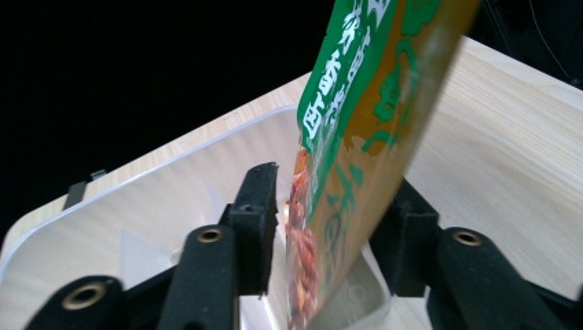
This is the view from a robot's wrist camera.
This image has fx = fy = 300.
[request] What's the distance from my viewpoint to the box at column 172, row 193, in mm? Number only.
[reply] 236
